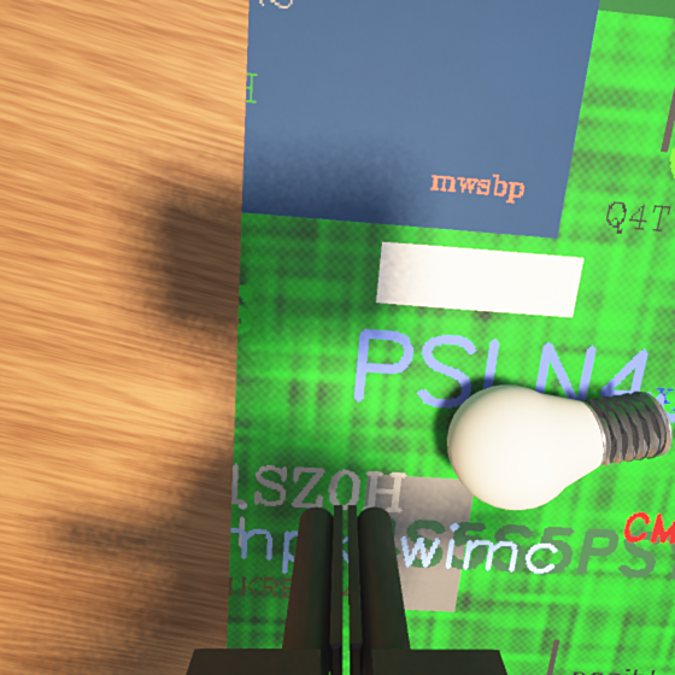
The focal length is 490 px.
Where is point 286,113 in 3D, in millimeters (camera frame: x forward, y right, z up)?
(118, -12, 54)

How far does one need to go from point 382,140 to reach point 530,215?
42 millimetres

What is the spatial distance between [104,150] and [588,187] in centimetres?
12.1

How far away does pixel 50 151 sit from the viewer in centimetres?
11.9

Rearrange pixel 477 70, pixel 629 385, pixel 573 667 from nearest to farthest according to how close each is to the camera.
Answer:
pixel 477 70 < pixel 629 385 < pixel 573 667

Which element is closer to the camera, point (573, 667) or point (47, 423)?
point (47, 423)

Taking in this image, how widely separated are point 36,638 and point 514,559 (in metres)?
0.148

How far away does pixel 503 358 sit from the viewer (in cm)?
13.4

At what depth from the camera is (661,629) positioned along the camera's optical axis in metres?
0.157

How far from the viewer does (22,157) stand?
0.390ft

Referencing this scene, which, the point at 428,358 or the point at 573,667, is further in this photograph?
the point at 573,667

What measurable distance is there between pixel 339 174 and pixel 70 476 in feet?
0.366

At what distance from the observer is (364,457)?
140 millimetres

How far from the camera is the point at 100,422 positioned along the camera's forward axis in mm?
135

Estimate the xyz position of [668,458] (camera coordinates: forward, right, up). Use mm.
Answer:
(143, 96, -35)

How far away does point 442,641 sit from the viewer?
0.155m

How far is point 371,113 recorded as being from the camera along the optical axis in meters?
0.119
